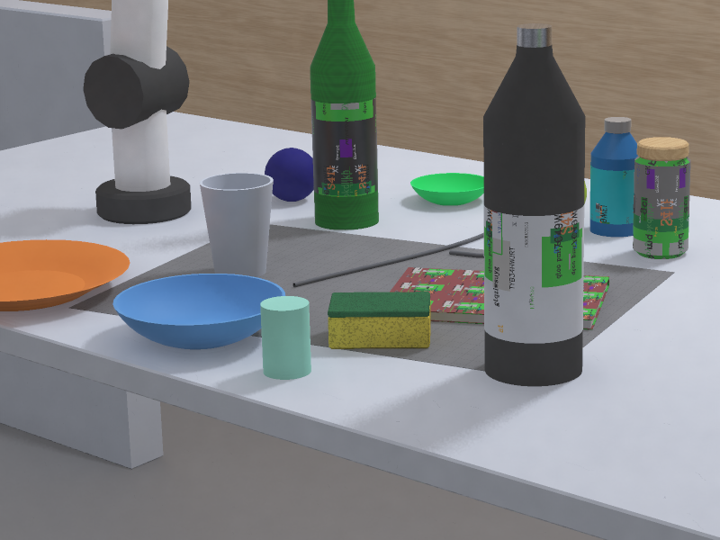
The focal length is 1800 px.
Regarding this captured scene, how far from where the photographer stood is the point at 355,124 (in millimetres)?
2063

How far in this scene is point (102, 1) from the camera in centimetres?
584.2

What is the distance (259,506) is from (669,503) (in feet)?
7.197

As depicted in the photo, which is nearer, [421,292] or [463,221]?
[421,292]

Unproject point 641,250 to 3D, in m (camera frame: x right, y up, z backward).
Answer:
(0.306, 0.021, -1.952)

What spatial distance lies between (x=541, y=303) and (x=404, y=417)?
15.8 cm

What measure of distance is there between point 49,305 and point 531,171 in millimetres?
566

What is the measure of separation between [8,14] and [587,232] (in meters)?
1.851

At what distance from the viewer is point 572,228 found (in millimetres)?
1550

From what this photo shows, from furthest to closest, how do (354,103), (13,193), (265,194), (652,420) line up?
1. (13,193)
2. (354,103)
3. (265,194)
4. (652,420)

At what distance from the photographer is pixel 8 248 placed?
77.87 inches

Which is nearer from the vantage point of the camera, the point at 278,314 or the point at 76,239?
the point at 278,314

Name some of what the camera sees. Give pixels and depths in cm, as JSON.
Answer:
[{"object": "sponge", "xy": [379, 320], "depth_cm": 167.6}, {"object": "bowl", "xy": [196, 308], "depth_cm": 178.3}]

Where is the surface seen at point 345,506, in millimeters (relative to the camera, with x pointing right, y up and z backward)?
(-29, -455, -3459)

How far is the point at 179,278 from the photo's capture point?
1.793 m

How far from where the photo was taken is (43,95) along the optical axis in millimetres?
3560

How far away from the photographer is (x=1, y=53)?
361.7 cm

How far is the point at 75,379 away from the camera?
3.708 meters
